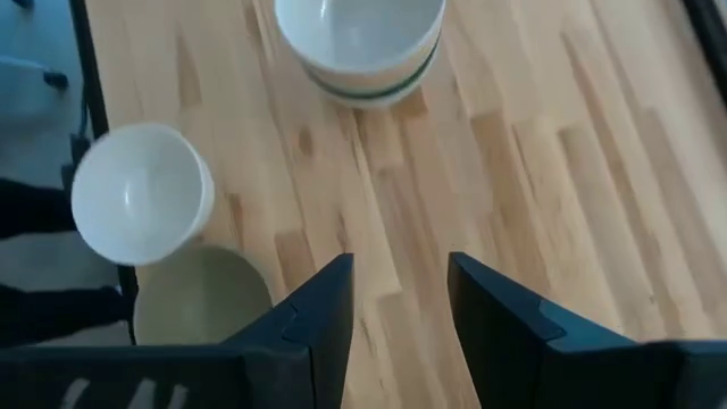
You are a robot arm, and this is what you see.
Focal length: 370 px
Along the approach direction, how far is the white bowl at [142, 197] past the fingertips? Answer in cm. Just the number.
32.3

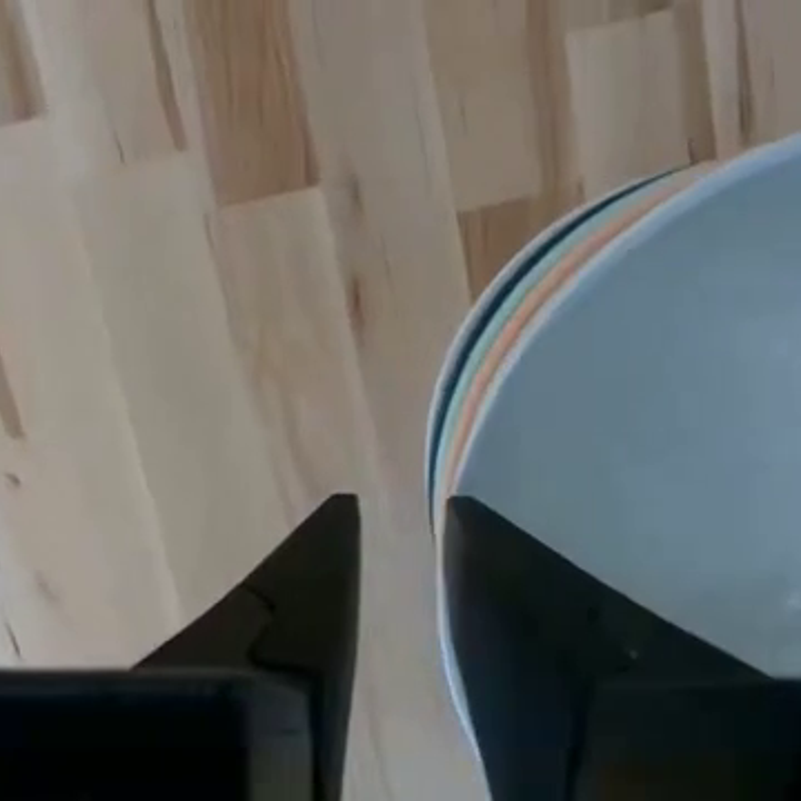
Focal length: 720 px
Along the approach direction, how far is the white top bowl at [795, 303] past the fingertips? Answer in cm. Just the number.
4.7

